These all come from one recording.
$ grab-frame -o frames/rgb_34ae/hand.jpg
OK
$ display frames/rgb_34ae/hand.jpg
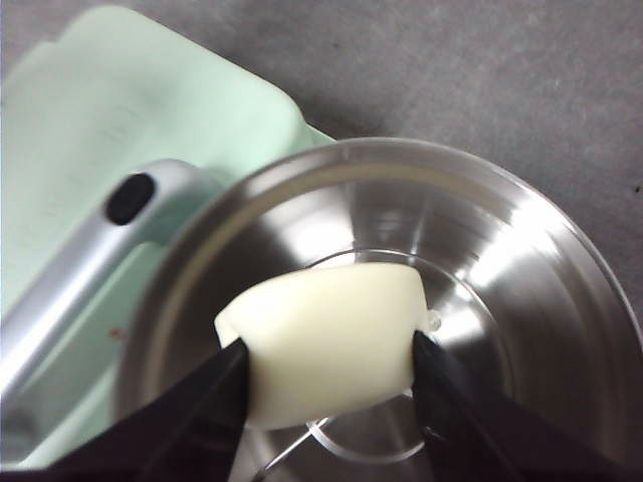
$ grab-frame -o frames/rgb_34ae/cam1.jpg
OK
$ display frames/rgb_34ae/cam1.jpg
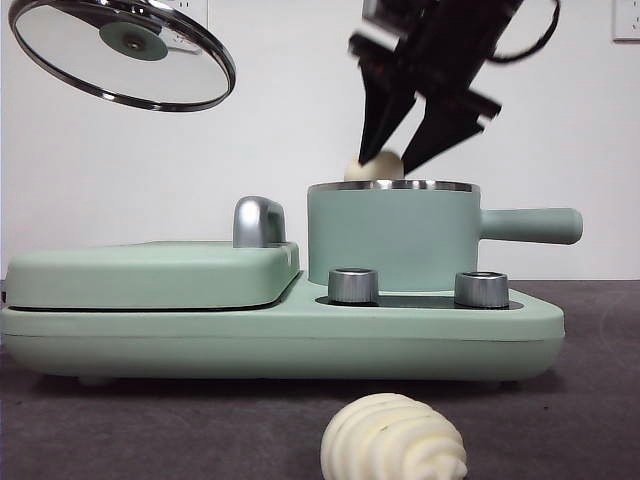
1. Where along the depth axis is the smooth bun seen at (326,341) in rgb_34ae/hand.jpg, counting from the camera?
Its depth is about 0.109 meters.
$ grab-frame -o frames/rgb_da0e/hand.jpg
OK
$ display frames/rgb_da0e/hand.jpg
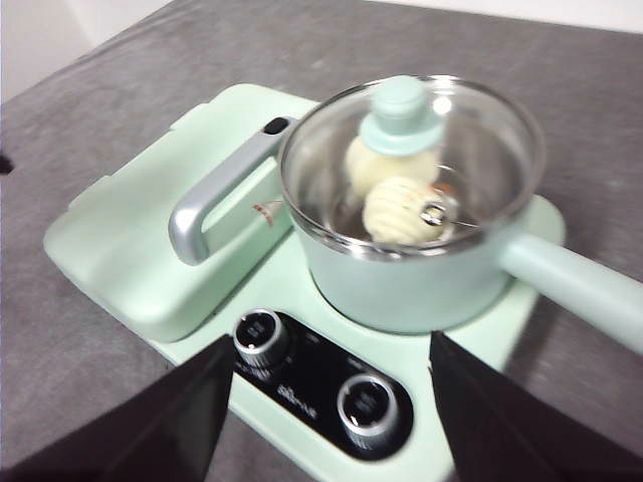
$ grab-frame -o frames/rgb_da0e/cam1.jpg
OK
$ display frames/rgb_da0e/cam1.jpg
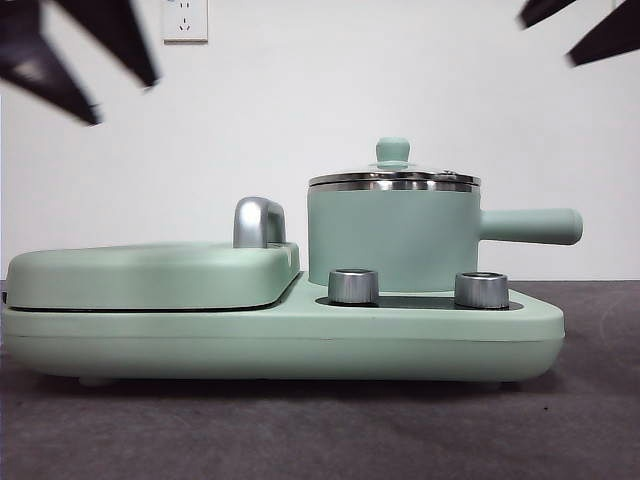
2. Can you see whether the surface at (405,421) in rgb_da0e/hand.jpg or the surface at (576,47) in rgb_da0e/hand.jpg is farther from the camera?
It's the surface at (576,47) in rgb_da0e/hand.jpg.
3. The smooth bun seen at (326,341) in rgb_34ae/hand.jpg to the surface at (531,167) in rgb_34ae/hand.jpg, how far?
Roughly 0.234 meters.
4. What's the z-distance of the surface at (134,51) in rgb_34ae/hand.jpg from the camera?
It's about 0.244 meters away.
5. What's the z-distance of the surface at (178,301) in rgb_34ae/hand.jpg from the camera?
It's about 0.156 meters away.
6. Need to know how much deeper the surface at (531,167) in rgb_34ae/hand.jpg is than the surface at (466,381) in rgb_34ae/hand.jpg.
The surface at (531,167) in rgb_34ae/hand.jpg is 0.198 meters farther back.
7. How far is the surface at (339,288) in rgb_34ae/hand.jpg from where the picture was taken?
The surface at (339,288) in rgb_34ae/hand.jpg sits about 0.113 meters away.
